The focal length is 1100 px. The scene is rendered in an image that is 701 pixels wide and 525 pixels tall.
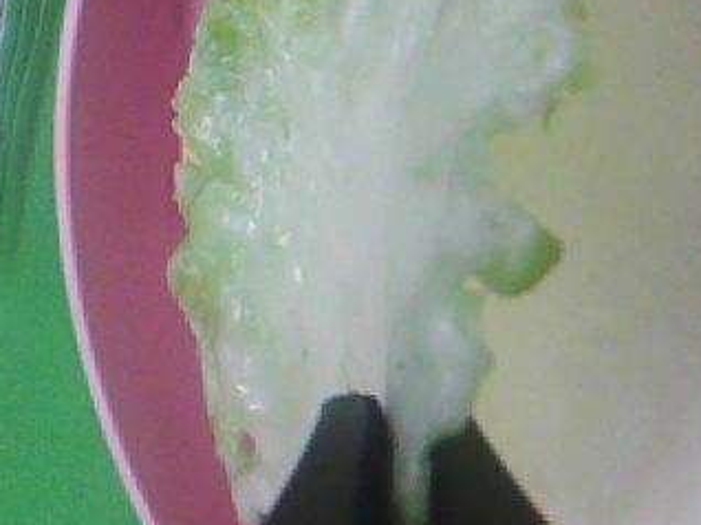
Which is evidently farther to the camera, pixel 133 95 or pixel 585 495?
pixel 133 95

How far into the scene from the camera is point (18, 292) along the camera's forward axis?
0.27m

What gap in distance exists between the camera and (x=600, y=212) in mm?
145

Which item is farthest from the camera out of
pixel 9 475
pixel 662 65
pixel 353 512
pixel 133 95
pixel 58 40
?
pixel 9 475

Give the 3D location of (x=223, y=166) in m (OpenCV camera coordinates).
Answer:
(-0.019, -0.015, 0.169)

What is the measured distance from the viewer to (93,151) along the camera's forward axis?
0.646 feet

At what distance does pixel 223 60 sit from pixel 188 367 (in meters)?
0.06

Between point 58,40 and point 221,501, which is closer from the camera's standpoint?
point 221,501

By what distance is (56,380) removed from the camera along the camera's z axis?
26.4cm

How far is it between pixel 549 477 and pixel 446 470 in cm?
6.2

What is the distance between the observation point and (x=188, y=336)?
0.21 metres

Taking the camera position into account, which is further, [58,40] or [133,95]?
[58,40]

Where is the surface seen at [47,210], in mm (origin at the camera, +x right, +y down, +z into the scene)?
(-70, -12, 255)

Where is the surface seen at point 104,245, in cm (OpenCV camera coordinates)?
(-4.4, -0.3, 19.9)

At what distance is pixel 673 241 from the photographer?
0.14 m

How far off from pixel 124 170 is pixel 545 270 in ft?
0.28

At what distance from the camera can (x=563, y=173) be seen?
0.484ft

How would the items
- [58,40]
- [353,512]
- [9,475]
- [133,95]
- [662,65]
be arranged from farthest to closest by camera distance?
[9,475], [58,40], [133,95], [662,65], [353,512]

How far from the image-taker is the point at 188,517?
0.20 metres

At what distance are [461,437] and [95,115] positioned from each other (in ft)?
0.38

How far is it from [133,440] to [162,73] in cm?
6.6

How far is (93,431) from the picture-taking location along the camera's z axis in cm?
25.9

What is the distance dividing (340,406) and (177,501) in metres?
0.10
